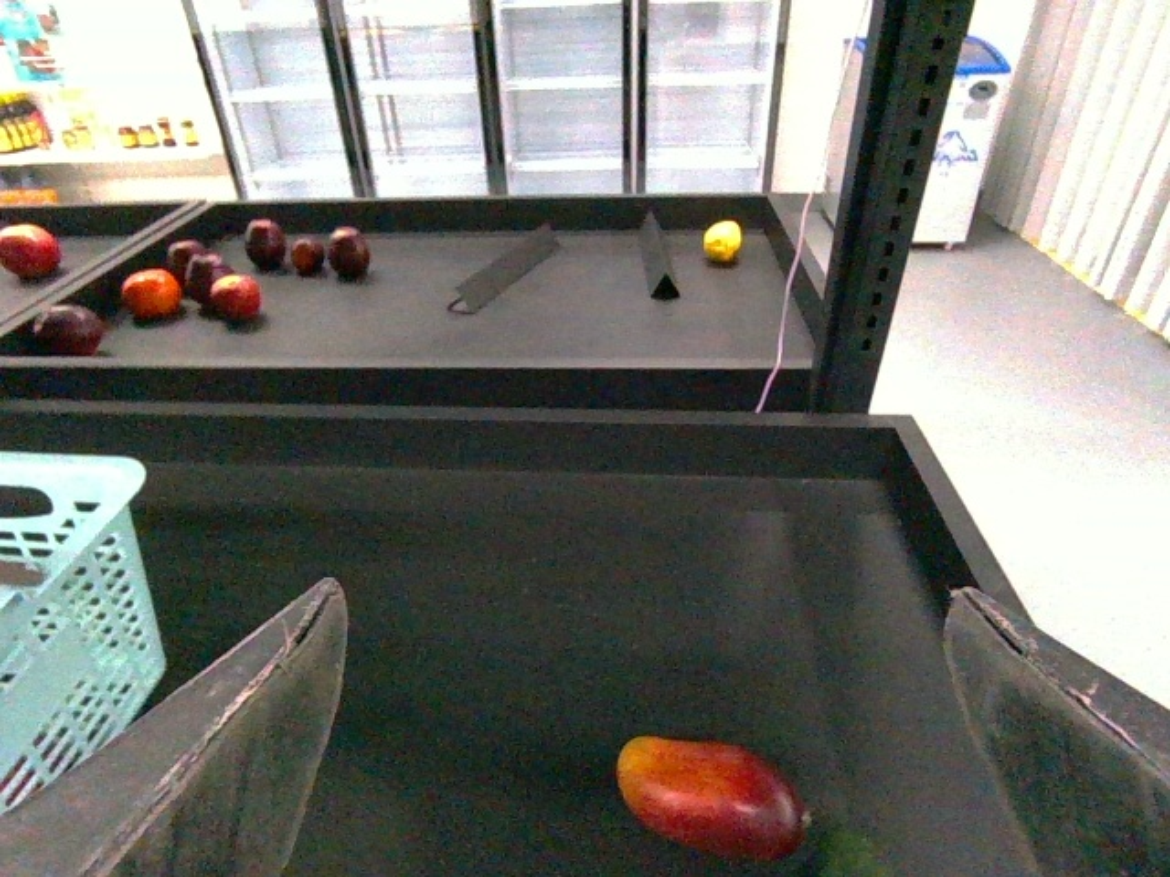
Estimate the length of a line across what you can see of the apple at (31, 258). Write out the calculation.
Physical span ≈ 10.1 cm
Opposite edges: (31, 223), (31, 278)
Span in the image = 278 - 223 = 55 px
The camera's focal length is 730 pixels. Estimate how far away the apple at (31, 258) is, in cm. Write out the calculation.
Distance = focal length × physical span / span in the image = 730 × 10.1 / 55 = 134.1 cm
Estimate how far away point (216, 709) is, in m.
0.072
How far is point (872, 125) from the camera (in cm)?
65.8
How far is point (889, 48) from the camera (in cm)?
62.3
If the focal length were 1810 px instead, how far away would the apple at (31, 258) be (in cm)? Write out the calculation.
Distance = focal length × physical span / span in the image = 1810 × 10.1 / 55 = 332.4 cm
